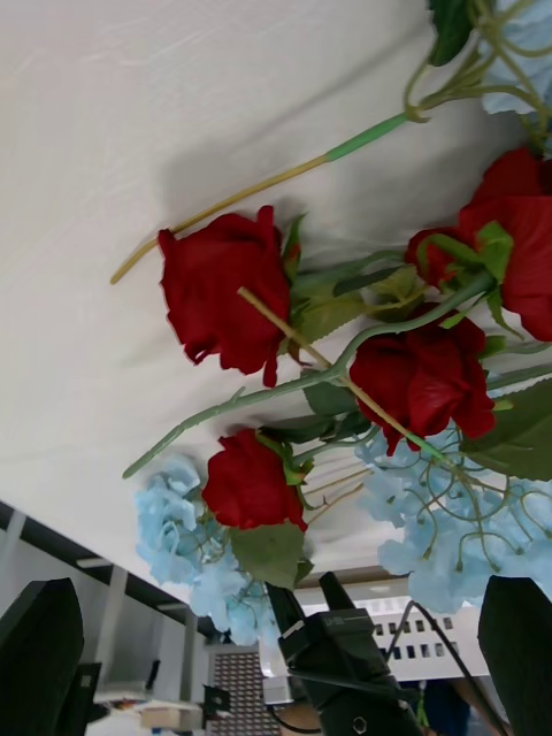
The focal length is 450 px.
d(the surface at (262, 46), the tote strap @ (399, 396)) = Not in frame
